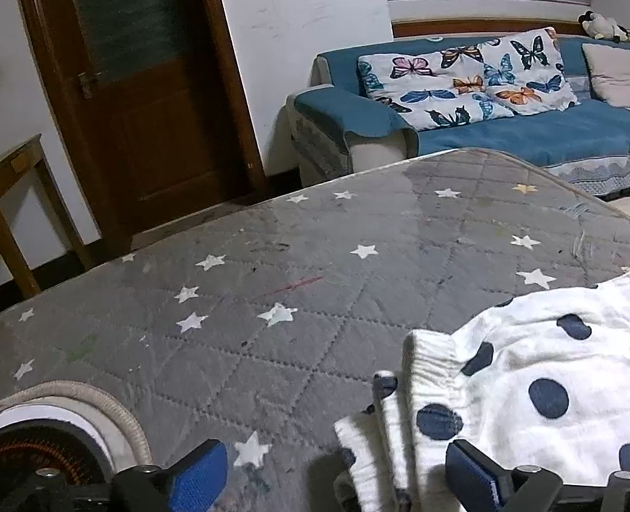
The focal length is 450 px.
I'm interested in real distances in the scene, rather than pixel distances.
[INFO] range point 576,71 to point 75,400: 2.73 m.
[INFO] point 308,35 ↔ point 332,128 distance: 0.84 m.
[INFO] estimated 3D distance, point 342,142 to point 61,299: 1.06 m.
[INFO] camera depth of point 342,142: 1.35 m.
